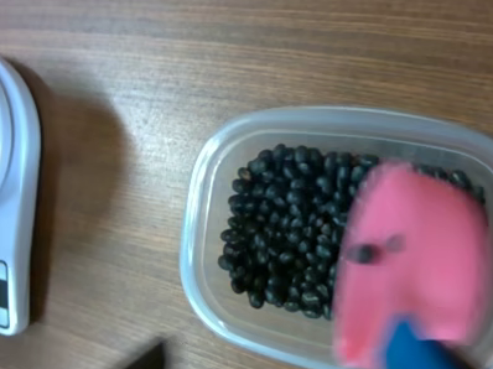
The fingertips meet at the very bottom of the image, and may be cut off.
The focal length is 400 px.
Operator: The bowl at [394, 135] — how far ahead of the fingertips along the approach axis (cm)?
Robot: About 10.3 centimeters.
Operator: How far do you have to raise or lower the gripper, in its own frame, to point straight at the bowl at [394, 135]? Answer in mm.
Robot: Move the gripper 28 millimeters up.
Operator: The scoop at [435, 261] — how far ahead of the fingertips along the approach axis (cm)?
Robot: About 6.7 centimeters.
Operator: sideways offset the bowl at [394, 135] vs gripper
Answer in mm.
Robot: I'd say 40 millimeters to the right.
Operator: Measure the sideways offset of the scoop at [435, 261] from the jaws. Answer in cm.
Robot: 5.3 centimeters to the right or so.
